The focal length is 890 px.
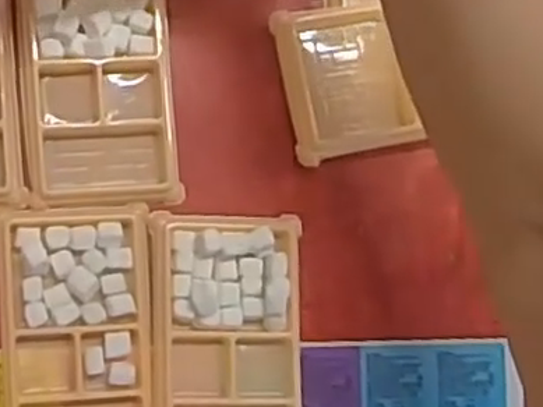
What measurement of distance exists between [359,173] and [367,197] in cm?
1.4

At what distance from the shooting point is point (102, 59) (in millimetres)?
461

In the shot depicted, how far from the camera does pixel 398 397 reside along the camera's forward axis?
0.494 meters

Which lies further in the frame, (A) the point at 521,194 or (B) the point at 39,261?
(B) the point at 39,261

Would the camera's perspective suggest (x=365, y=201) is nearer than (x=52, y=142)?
No

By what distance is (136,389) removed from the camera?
0.450 metres

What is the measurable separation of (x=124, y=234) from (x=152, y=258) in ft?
0.065

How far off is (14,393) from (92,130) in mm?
141

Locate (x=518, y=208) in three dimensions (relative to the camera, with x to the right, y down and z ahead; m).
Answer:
(0.091, 0.002, 0.354)

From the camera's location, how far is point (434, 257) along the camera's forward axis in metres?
0.508

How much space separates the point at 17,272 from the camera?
43.9 centimetres

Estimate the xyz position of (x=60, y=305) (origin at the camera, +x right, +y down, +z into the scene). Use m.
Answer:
(-0.107, 0.052, 0.443)

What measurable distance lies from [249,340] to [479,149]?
16.3 centimetres

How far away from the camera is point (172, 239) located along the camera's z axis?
461 mm

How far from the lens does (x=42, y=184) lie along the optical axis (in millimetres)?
448

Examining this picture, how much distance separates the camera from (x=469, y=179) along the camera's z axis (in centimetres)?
37.4

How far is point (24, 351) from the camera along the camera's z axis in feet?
1.446

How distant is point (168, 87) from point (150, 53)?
0.020 m

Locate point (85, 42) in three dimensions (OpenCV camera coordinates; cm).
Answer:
(-9.7, -8.4, 46.0)

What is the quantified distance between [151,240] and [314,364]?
10.9 centimetres

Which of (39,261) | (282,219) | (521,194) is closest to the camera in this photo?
(521,194)

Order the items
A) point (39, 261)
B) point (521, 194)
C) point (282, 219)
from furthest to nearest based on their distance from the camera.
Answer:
point (282, 219) > point (39, 261) > point (521, 194)

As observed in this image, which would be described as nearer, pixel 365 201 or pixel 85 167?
pixel 85 167
